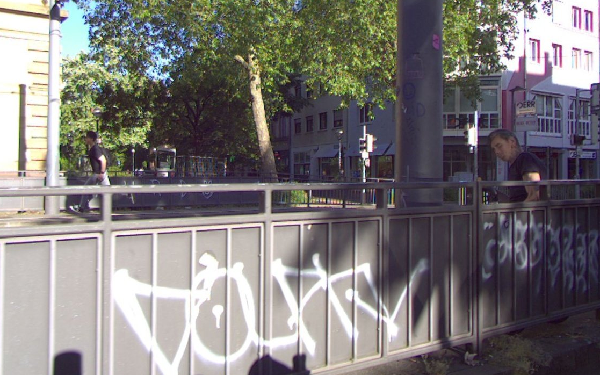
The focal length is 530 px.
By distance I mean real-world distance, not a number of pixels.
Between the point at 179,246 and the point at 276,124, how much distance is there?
47934 mm

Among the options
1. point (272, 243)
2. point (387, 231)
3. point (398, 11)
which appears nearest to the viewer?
point (387, 231)

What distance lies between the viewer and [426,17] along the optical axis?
3.08 m

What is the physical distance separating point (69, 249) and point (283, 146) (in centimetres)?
4641

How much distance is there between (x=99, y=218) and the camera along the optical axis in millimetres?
10137

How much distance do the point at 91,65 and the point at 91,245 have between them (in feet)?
190

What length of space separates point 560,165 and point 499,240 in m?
37.0

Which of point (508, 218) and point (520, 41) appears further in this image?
point (520, 41)

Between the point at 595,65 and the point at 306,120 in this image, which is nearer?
the point at 595,65

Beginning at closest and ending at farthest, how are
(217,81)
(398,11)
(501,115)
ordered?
(398,11)
(217,81)
(501,115)

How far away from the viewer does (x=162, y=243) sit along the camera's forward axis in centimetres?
875

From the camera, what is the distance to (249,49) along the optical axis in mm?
18503

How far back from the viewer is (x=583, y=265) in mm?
3953

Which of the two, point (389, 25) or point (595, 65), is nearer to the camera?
point (389, 25)

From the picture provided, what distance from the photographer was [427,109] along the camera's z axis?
123 inches

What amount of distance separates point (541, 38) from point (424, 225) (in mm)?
36527

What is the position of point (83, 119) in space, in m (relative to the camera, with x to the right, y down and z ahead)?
(-25.80, -7.73, 60.36)

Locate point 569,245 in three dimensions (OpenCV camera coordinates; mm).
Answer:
(1782, 363, 3798)

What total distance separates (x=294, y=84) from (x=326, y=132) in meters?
9.23

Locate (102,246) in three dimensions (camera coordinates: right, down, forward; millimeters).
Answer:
(-3206, 928, 8330)

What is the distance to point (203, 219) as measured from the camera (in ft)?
38.0

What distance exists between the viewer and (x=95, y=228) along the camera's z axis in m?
10.1

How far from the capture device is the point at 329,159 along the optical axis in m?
47.5
